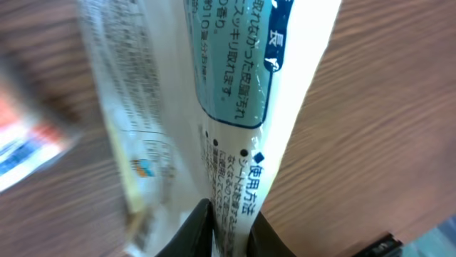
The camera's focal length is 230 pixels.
What's the vertical misalignment between the gripper heading and the glossy crinkled plastic packet at (204, 63), seen in the wrist cam? Tell me briefly. -> Should be 60 mm up.
how much to nudge the hand left or right for the glossy crinkled plastic packet at (204, 63)
Tell me briefly. -> Probably 6 mm left.
What's the range from the camera to the glossy crinkled plastic packet at (204, 63)? Answer in a sentence. -> The camera is 68 mm from the glossy crinkled plastic packet at (204, 63).
